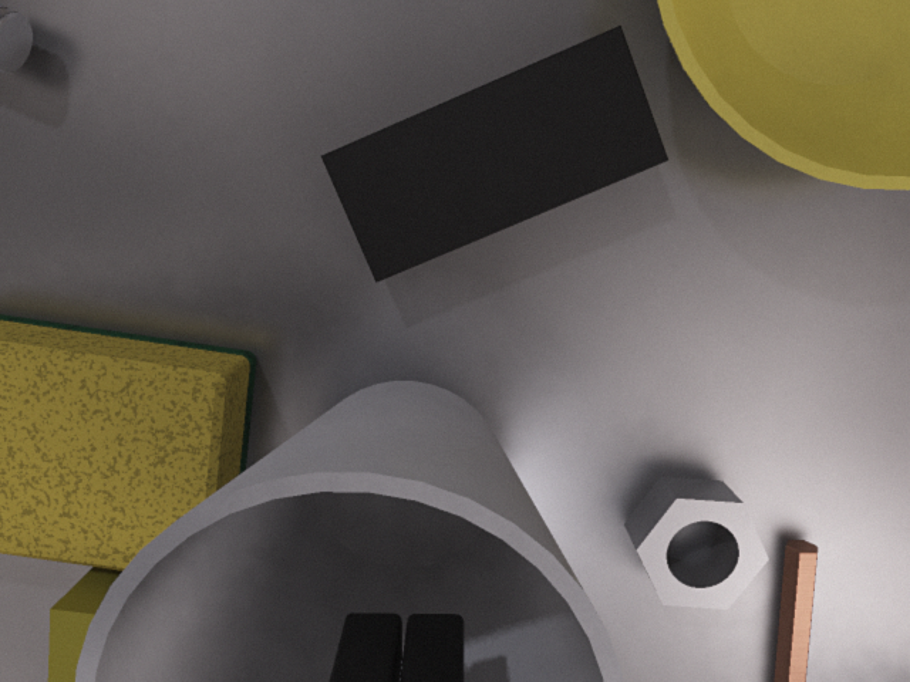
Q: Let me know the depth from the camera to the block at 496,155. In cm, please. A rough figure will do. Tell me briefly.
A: 19 centimeters, roughly.
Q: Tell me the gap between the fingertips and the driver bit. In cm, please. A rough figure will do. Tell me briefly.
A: Close to 14 centimeters.
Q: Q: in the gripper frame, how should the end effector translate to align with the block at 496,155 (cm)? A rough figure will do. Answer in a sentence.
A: It needs 2 centimeters right and 9 centimeters up.
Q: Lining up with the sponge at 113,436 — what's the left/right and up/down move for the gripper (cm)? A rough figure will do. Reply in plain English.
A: 8 centimeters left and 2 centimeters up in the end effector's frame.
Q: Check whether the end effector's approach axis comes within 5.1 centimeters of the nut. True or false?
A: False
